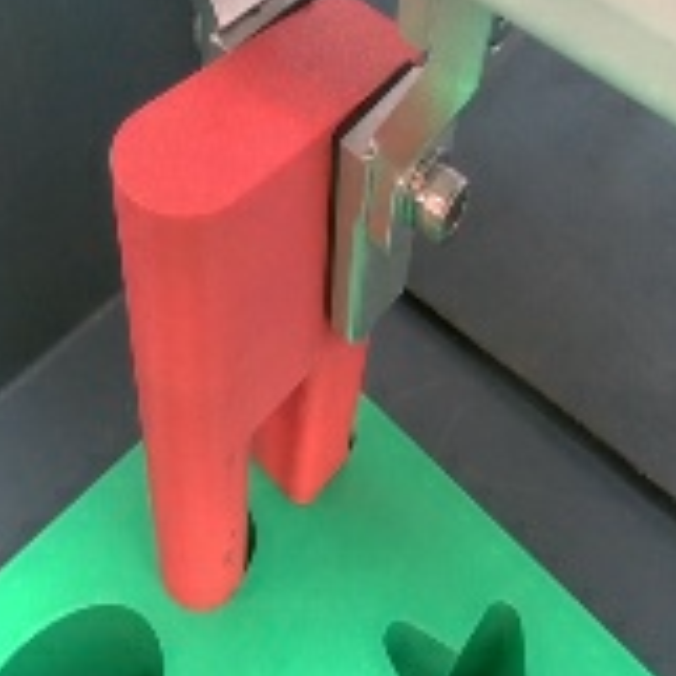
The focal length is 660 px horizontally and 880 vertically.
In this image, which is closer: the spot at x=174, y=249 or the spot at x=65, y=94? spot at x=174, y=249
Estimate depth: the spot at x=220, y=128. Use millimetres. Number only. 109
Going by depth from the camera, is the spot at x=476, y=107 the nearer one relative to the spot at x=346, y=602? No.
Calculate the distance from the spot at x=220, y=128 to the spot at x=86, y=304. Use millimetres. Number only. 193
Measure the straight-line distance from the spot at x=476, y=107 to the spot at x=174, y=249. Use millimetres. Number only. 230
What's the depth to the spot at x=86, y=375? Use millimetres. Number only. 266
